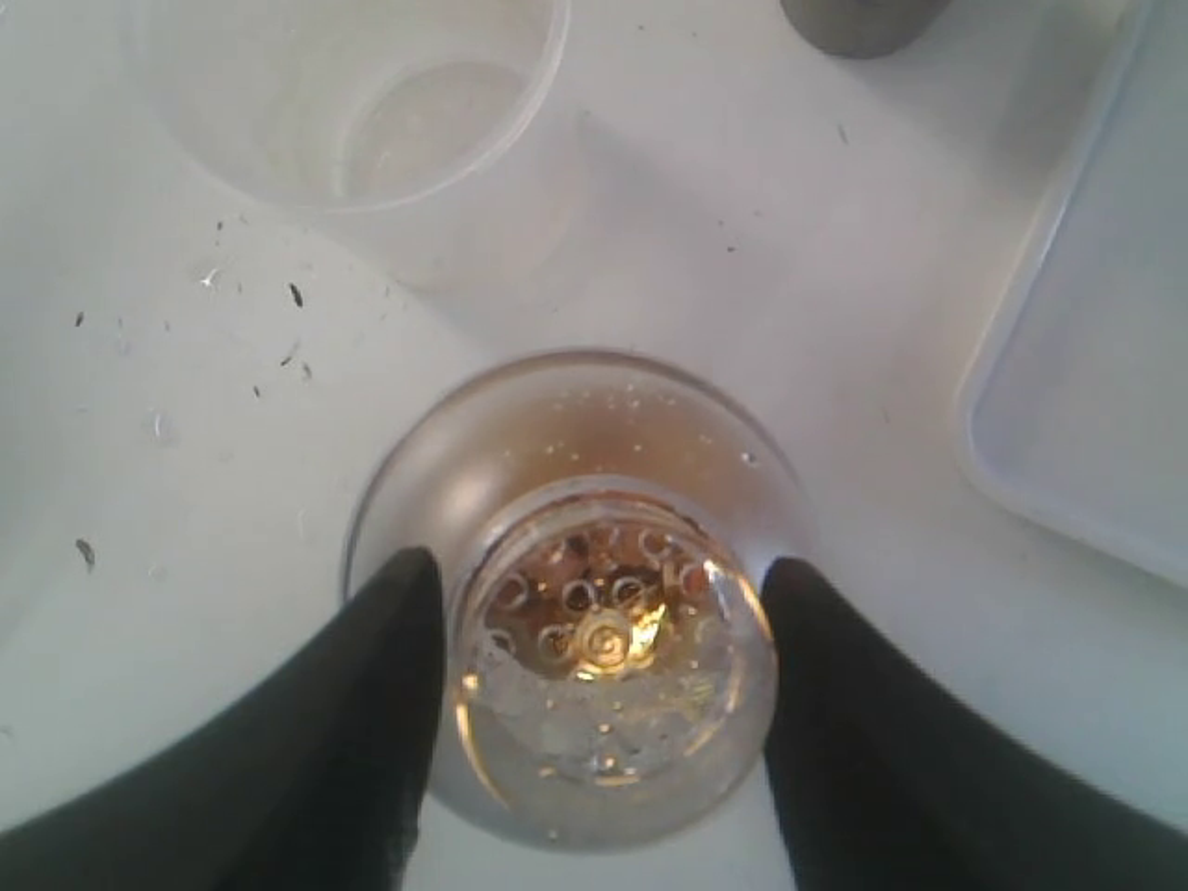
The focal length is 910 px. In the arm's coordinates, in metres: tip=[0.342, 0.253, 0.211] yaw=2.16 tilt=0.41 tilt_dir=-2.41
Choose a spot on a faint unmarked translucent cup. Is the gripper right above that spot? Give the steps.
Faint unmarked translucent cup: pixel (362, 112)
Spot straight below the gripper: (620, 532)
Offset right in the image ≈ -0.094 m
Offset up in the image ≈ 0.147 m
Image right, in the arm's axes = (cos(yaw), sin(yaw)) = (cos(2.16), sin(2.16)) = (-0.556, 0.831)
Image up, in the arm's axes = (-sin(yaw), cos(yaw)) = (-0.831, -0.556)
Move = offset right × image right + offset up × image up = -0.094 × (-0.556, 0.831) + 0.147 × (-0.831, -0.556) = (-0.070, -0.160) m
New position = tip + move = (0.342, 0.253) + (-0.070, -0.160) = (0.272, 0.093) m
Distance to move = √((-0.070)² + (-0.160)²) = 0.175 m
Lined up (within 0.02 m)? 0.175 ≥ 0.02, so no
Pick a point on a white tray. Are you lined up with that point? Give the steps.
White tray: pixel (1096, 355)
Spot straight below the gripper: (620, 532)
Offset right in the image ≈ 0.159 m
Offset up in the image ≈ 0.063 m
Image right, in the arm's axes = (cos(yaw), sin(yaw)) = (cos(2.16), sin(2.16)) = (-0.556, 0.831)
Image up, in the arm's axes = (-sin(yaw), cos(yaw)) = (-0.831, -0.556)
Move = offset right × image right + offset up × image up = 0.159 × (-0.556, 0.831) + 0.063 × (-0.831, -0.556) = (-0.141, 0.097) m
New position = tip + move = (0.342, 0.253) + (-0.141, 0.097) = (0.201, 0.350) m
Distance to move = √((-0.141)² + 0.097²) = 0.171 m
Lined up (within 0.02 m)? 0.171 ≥ 0.02, so no
